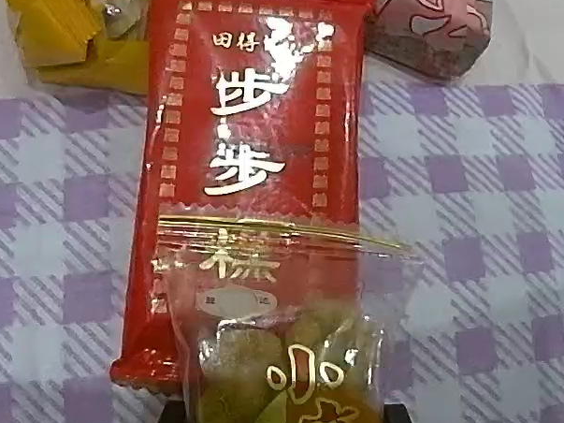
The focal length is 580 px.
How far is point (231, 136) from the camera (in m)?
0.130
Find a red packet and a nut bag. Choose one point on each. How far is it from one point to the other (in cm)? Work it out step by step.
Red packet: pixel (256, 63), depth ≈ 13.3 cm
Nut bag: pixel (282, 312), depth ≈ 11.4 cm
Gap in the image plane ≈ 5.9 cm
Depth gap = 13.3 - 11.4 = 1.9 cm
Total distance = √(gap in the image plane² + depth gap²) = √(5.9² + 1.9²) = 6.2 cm
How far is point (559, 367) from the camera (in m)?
0.151
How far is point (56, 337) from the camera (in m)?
0.130
